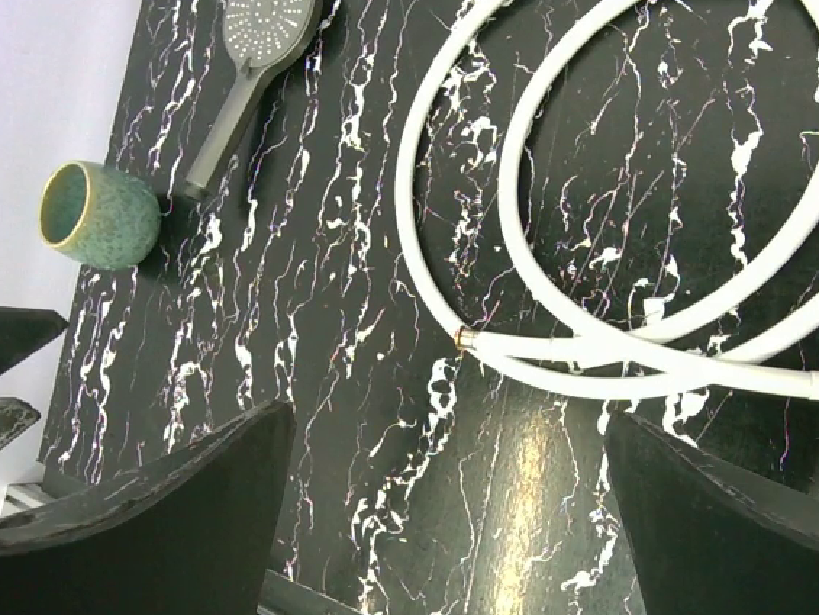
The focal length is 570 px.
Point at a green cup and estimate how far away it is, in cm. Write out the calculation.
Position in the image: (100, 213)
Edge pixels: (42, 197), (157, 235)
Span in pixels = √((157 - 42)² + (235 - 197)²) = 121 px
True span ≈ 12.4 cm
Depth = focal length · true span / span in pixels = 570 · 12.4 / 121 = 58.4 cm
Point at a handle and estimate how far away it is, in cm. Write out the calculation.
Position in the image: (229, 126)
Edge pixels: (194, 198), (256, 72)
Span in pixels = √((256 - 194)² + (198 - 72)²) = 140 px
True span ≈ 13.6 cm
Depth = focal length · true span / span in pixels = 570 · 13.6 / 140 = 55.4 cm
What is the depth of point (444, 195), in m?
0.448
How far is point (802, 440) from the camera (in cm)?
31.0
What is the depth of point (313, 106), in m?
0.535
